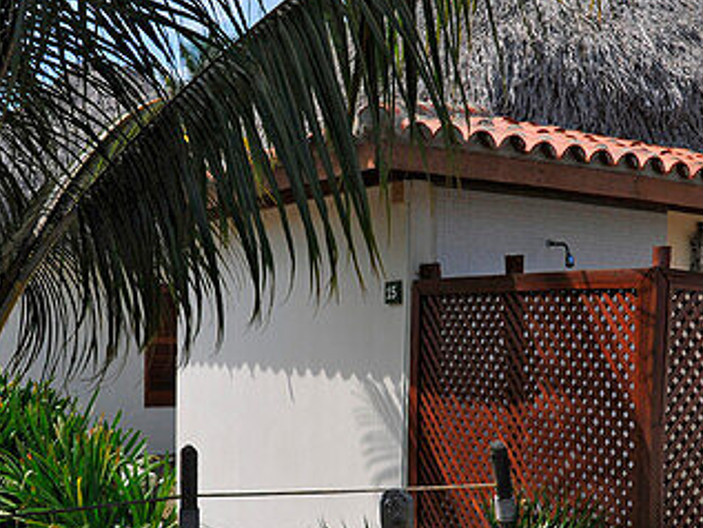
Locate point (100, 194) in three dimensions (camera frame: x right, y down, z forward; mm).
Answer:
(-905, -246, 4154)

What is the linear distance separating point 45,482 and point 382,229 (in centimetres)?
397

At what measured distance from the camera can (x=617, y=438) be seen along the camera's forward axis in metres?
5.54

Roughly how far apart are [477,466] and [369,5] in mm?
3234

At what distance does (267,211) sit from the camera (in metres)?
8.06

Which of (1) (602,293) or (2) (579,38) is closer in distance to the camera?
(1) (602,293)

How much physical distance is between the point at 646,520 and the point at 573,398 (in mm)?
747

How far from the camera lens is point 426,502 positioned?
663 cm

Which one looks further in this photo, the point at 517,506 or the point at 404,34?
the point at 517,506

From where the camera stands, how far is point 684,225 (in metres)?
7.71

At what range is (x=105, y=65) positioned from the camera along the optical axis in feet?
13.3

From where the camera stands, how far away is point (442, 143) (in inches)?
238

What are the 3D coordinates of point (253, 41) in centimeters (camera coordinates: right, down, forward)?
(-32, -73, 385)

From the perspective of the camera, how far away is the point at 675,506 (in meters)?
5.46

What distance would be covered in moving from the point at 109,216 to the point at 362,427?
3.30 m

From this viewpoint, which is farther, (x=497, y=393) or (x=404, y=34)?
(x=497, y=393)

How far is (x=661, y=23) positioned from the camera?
9.80 m

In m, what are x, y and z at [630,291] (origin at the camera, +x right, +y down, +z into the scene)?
(1.34, 0.14, 5.49)

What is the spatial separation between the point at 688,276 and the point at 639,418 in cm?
71

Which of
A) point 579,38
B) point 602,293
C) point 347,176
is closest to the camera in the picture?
point 347,176

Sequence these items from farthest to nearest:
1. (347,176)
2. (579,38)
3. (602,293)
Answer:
(579,38)
(602,293)
(347,176)

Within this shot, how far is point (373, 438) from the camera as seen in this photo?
7.01 m

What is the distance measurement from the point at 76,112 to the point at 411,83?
1.30 meters
